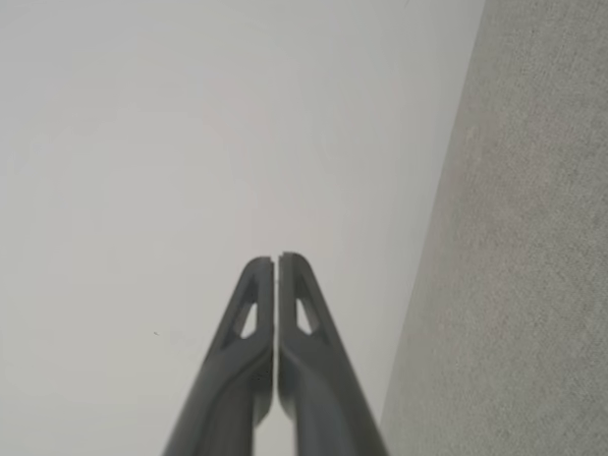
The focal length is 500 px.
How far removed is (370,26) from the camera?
48.5 cm

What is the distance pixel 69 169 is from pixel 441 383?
16.27 inches

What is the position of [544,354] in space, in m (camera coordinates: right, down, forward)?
(0.115, 0.060, 0.256)

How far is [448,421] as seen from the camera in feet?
1.255

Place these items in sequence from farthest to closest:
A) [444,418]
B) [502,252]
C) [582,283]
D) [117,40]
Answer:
[117,40] > [444,418] > [502,252] > [582,283]

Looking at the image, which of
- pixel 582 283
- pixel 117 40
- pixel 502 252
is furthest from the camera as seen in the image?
pixel 117 40

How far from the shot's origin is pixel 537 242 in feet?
0.864

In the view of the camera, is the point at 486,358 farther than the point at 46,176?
No

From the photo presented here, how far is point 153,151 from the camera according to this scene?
1.706 ft

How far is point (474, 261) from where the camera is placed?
0.342 meters

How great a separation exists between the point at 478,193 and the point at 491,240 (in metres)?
0.038

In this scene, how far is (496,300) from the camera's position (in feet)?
1.003

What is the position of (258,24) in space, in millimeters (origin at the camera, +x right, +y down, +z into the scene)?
(-45, -197, 471)

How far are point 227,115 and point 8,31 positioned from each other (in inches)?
8.89

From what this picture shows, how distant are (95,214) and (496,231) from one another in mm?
420

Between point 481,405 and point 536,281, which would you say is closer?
point 536,281

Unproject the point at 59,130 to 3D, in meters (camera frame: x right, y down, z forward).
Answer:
(-0.254, -0.100, 0.497)

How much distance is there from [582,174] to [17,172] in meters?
0.513

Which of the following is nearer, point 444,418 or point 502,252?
point 502,252

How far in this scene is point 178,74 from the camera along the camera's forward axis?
0.485 meters

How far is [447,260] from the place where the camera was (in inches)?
15.47

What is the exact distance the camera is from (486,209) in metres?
0.325

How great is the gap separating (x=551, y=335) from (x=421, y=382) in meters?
0.217
